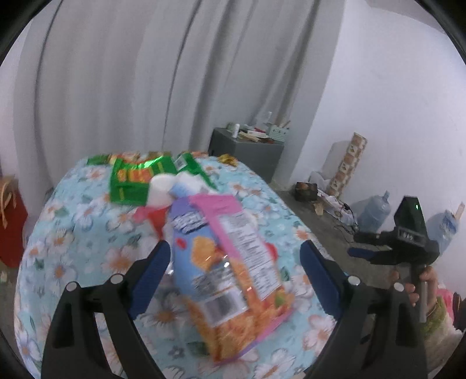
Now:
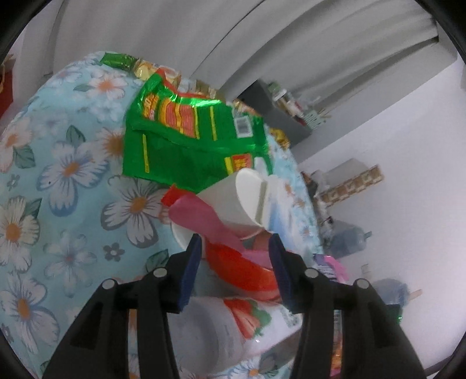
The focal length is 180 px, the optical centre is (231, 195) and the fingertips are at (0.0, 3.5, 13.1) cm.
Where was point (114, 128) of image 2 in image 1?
[106, 190]
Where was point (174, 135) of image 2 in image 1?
[138, 184]
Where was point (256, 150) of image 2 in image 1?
[192, 172]
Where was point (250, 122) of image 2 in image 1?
[183, 158]
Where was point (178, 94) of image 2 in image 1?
[137, 164]
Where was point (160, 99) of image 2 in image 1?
[127, 170]
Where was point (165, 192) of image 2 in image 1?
[136, 208]
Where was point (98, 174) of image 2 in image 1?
[101, 210]
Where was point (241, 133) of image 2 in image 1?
[180, 167]
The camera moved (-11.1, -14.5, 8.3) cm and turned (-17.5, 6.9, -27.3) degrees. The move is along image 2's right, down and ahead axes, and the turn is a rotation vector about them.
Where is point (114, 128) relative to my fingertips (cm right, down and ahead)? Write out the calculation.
Same point in image 1: (106, 190)
Lens distortion: too large to triangulate
Depth by eye ≈ 16.4 cm
Right of the camera ≈ -13.4 cm
Down from the camera ≈ -7.6 cm
From the fingertips = (right, down, depth) - fingertips = (-13.4, -7.6, 16.4) - (0.0, 3.5, 13.1) = (-13.4, -11.1, 3.3) cm
Would closing now pinch that exact spot? no
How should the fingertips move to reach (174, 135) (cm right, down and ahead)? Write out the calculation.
Same point in image 1: (138, 184)
Lens distortion: too large to triangulate
Depth by eye ≈ 20.6 cm
Right of the camera ≈ -7.1 cm
Down from the camera ≈ -7.4 cm
From the fingertips = (right, down, depth) - fingertips = (-7.1, -7.4, 20.6) - (0.0, 3.5, 13.1) = (-7.1, -10.9, 7.5) cm
Would closing now pinch that exact spot? no
